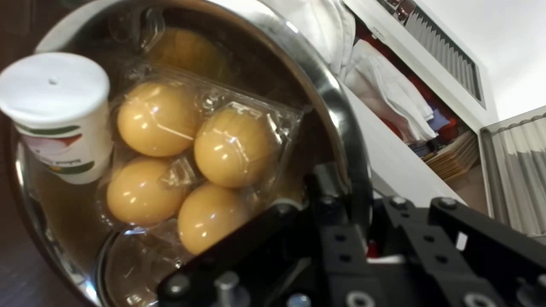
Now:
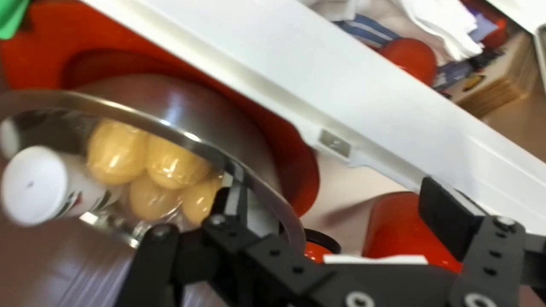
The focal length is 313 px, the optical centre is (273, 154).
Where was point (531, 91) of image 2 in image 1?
[469, 168]
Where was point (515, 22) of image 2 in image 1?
[464, 122]
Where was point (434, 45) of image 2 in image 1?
[401, 126]
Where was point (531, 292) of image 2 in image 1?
on the gripper
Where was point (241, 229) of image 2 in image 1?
on the gripper
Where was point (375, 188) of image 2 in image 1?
hidden
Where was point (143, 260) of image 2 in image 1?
on the gripper
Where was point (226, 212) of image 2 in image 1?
on the gripper
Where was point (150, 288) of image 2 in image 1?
on the gripper
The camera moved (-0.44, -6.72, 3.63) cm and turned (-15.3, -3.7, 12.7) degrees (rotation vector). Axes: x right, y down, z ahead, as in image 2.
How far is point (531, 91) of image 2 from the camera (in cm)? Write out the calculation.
Same point in image 1: (469, 168)
Lens distortion: small
Without the rotation = (469, 168) rotated by (15.3, 3.7, -12.7) degrees = (496, 32)
Disparity in y = 32 - 91 = -59 px
Pixels from centre = 32 - 154 = -122 px
Depth = (focal length * move down - pixels from centre * move ahead) / disparity = (313 * (-6.72) - (-122) * 3.63) / (-59) = (-2103.36 - (-442.86)) / (-59) = -1660.5 / (-59) = 28.1 cm
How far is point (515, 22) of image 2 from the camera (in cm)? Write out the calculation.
Same point in image 1: (464, 122)
Lens distortion: small
Without the rotation = (464, 122) rotated by (15.3, 3.7, -12.7) degrees = (488, -21)
Disparity in y = -21 - 22 = -43 px
Pixels from centre = -21 - 154 = -175 px
Depth = (focal length * move down - pixels from centre * move ahead) / disparity = (313 * (-6.72) - (-175) * 3.63) / (-43) = (-2103.36 - (-635.25)) / (-43) = -1468.11 / (-43) = 34.1 cm
